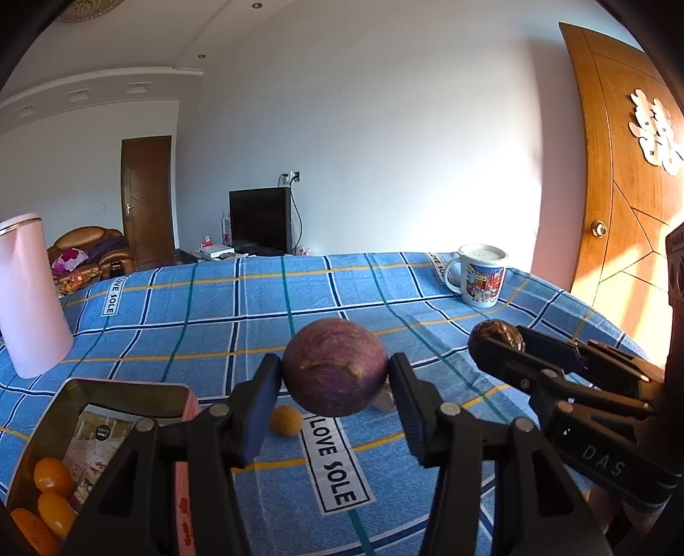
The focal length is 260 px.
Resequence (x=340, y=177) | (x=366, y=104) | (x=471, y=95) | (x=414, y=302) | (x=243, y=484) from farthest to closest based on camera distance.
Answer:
(x=340, y=177), (x=366, y=104), (x=471, y=95), (x=414, y=302), (x=243, y=484)

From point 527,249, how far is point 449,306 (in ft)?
2.653

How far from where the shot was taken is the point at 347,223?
1.496 meters

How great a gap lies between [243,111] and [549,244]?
97.79 inches

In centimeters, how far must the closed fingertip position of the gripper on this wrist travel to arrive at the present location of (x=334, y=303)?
27.5

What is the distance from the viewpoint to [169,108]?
9.151ft

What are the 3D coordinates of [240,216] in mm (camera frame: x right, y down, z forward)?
(-744, -604, 1911)

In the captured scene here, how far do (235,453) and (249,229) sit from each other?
197.6cm

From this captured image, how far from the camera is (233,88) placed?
1.871m

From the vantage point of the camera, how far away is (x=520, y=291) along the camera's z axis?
40.3 cm

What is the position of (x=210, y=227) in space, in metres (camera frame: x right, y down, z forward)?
(-1.444, -0.756, 2.738)

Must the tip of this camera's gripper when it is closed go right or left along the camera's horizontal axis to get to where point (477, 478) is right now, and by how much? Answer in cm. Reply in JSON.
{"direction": "right", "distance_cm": 3.6}

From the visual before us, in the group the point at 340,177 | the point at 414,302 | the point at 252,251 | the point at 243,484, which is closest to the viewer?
the point at 243,484

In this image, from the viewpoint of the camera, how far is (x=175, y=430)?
67mm

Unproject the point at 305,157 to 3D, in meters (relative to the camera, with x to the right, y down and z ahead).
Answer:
(-0.196, -0.892, 1.559)

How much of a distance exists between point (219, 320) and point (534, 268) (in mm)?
1160

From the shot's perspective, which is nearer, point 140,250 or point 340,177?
point 340,177

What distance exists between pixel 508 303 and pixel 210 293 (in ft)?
1.705

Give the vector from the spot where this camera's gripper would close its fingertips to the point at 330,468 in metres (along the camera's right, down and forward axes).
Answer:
(-0.003, 0.091, 0.027)

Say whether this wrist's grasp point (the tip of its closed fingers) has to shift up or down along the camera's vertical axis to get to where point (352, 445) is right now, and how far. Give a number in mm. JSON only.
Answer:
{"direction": "down", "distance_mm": 84}

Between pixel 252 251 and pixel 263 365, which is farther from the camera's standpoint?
pixel 252 251

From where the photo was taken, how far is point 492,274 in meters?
0.384

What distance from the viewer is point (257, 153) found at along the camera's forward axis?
185.9cm

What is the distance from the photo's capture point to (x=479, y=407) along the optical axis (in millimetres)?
201

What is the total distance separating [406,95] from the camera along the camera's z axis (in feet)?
3.295

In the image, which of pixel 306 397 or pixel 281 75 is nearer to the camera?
pixel 306 397

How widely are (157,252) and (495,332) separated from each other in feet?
14.926
